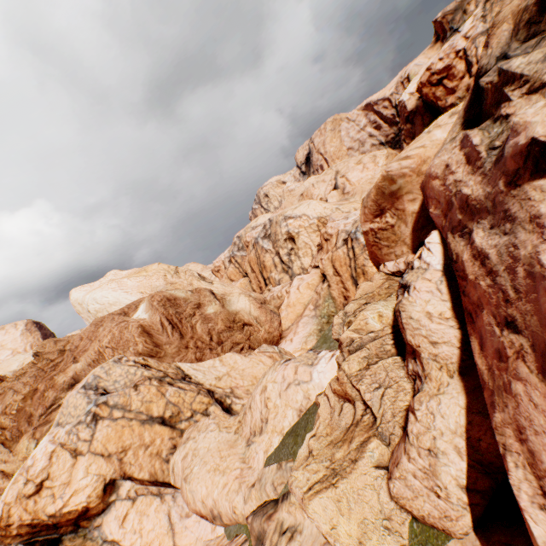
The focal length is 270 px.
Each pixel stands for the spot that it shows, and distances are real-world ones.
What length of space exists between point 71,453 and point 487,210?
19480mm

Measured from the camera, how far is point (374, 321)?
24.3 feet

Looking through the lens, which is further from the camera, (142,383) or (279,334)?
(279,334)

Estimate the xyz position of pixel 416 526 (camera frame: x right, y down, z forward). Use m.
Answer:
(2.71, 4.78, 5.14)

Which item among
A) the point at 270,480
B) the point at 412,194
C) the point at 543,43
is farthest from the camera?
the point at 270,480

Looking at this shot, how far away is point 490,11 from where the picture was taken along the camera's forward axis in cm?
4197

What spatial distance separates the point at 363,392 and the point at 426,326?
277 cm

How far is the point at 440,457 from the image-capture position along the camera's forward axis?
4.61 meters

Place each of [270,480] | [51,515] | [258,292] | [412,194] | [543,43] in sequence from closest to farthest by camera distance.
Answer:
[543,43]
[412,194]
[270,480]
[51,515]
[258,292]

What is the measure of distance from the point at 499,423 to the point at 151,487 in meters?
15.7

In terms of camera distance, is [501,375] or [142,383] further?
[142,383]

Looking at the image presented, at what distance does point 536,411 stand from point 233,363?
22.6 metres

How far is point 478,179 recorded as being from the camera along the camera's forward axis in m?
4.54

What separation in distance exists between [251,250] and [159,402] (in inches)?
1590

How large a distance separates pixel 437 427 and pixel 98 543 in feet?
53.3

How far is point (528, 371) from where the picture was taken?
3189mm

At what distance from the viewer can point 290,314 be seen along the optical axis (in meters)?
33.0

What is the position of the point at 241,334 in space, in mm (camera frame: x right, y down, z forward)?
(-3048, 6053, 26719)

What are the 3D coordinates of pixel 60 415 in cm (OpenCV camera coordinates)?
(-1237, 830, 1586)

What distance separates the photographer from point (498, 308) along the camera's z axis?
3768mm

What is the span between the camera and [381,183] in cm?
771

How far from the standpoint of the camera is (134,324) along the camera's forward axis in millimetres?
21500

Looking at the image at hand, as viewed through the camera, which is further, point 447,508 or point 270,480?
point 270,480
